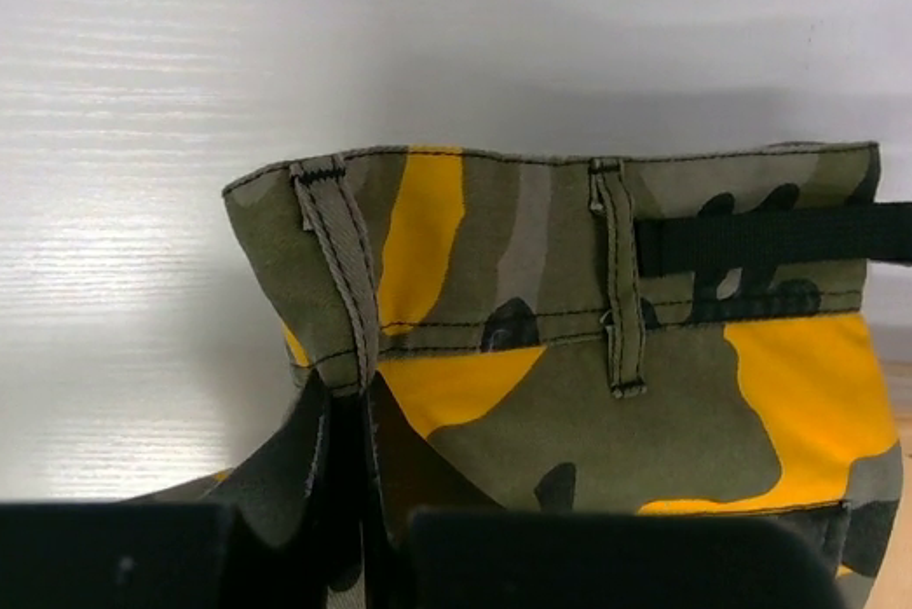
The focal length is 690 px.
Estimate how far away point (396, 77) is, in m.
0.224
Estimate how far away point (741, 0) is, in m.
0.225
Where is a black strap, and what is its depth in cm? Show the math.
Location: (855, 232)
Opposite edges: (774, 212), (777, 265)
Size in the image = sqrt((777 - 774)^2 + (265 - 212)^2) = 53 px
Real size: about 1.5 cm
Depth = focal length * real size / size in the image = 690 * 1.5 / 53 = 19.5 cm
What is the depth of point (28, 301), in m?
0.234
